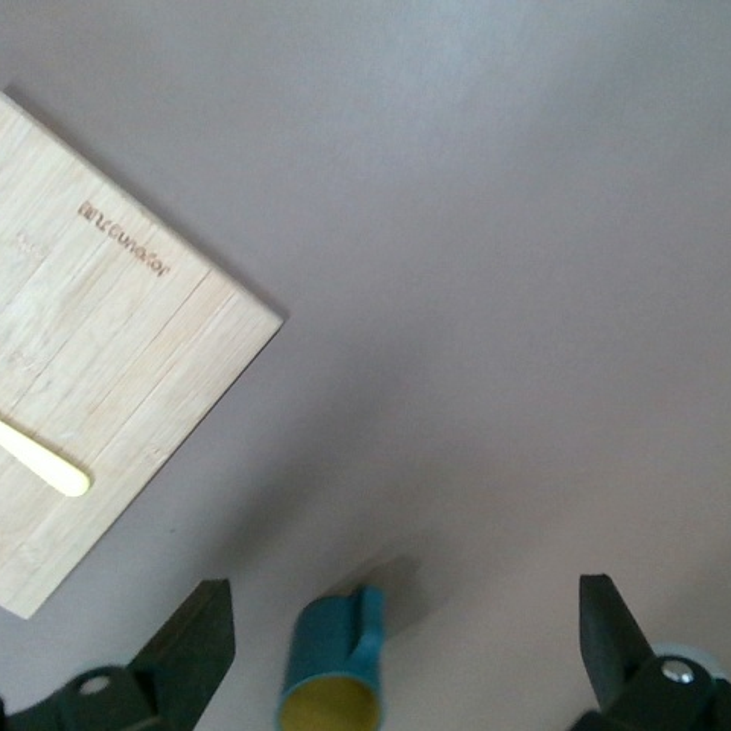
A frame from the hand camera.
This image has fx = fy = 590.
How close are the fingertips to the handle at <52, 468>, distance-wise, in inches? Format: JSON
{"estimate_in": 15.8}
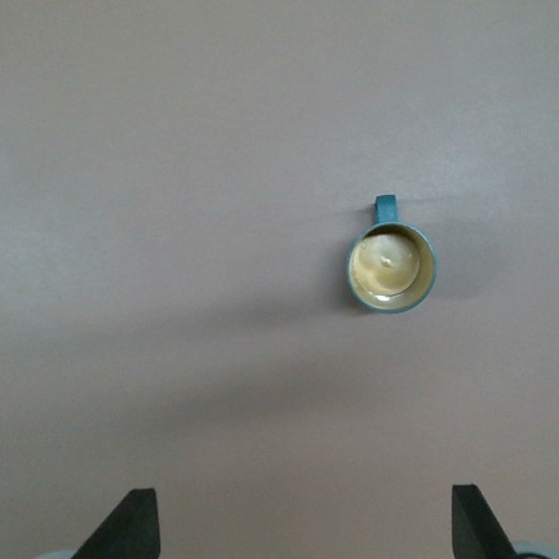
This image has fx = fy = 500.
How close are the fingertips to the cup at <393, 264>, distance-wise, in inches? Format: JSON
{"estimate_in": 15.2}
